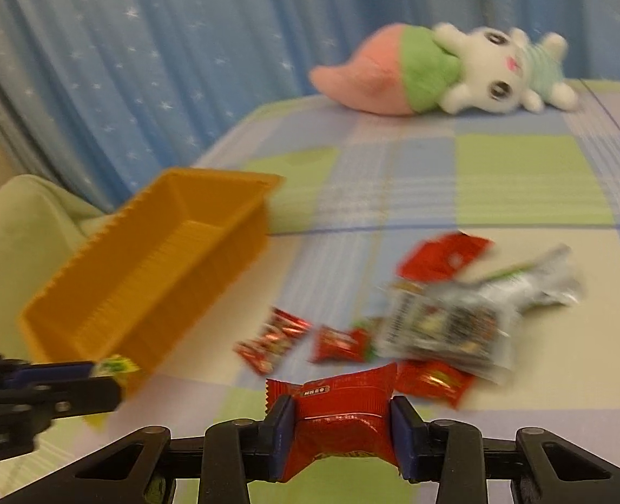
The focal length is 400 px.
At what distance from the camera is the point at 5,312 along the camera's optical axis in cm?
95.1

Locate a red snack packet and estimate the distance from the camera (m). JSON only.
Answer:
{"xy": [341, 421], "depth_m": 0.127}

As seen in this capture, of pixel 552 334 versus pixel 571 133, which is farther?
pixel 571 133

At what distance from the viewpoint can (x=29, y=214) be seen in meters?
1.06

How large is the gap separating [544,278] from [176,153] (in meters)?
1.01

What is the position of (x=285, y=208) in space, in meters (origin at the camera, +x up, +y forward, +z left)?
(0.049, 0.456, 0.027)

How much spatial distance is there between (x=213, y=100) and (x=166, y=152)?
275 millimetres

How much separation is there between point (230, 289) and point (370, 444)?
0.904 feet

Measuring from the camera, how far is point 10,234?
0.99 m

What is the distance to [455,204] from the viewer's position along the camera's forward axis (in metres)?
0.37

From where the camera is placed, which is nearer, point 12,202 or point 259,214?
point 259,214

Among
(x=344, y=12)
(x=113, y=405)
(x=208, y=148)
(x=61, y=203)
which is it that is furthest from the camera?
(x=61, y=203)

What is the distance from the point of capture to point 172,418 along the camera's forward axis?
0.933 ft

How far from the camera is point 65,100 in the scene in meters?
1.07

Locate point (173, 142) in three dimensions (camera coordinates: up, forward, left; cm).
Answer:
(30.1, 102.2, 36.7)

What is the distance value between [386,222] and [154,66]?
0.78 metres

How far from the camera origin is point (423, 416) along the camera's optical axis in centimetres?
22.3

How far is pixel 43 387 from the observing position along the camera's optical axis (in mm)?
155
